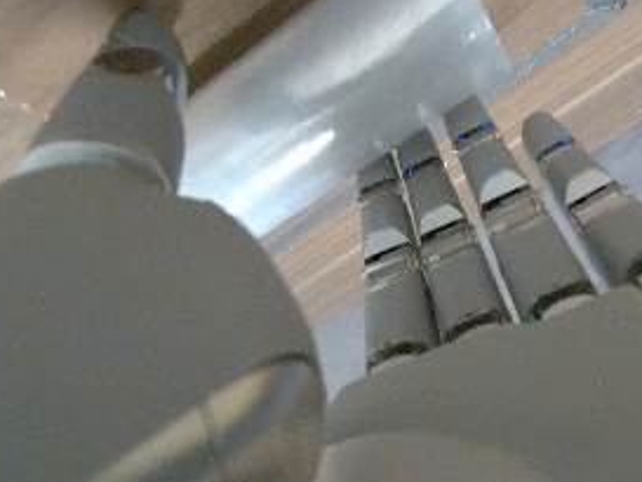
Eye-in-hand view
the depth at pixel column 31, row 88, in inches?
About 5.7 inches.
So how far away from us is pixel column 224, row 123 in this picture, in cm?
13.5 centimetres, roughly.
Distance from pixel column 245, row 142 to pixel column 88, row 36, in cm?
Approximately 4.3 centimetres.
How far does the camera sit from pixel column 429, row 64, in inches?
5.1 inches from the camera.
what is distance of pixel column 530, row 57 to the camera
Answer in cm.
23.4 centimetres, roughly.
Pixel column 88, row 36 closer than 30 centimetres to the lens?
Yes.
